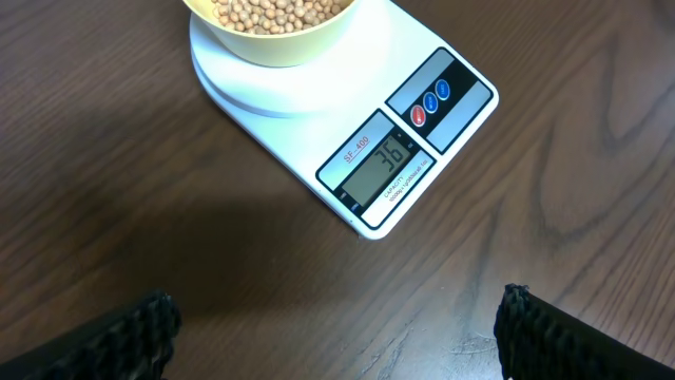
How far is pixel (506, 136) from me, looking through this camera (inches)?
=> about 10.3 in
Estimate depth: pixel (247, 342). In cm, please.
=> about 21.5 cm
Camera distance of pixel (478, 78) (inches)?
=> about 10.0 in
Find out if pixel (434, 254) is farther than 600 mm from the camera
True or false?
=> false
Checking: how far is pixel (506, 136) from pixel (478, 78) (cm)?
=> about 5.0 cm
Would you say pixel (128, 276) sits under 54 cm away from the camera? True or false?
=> true
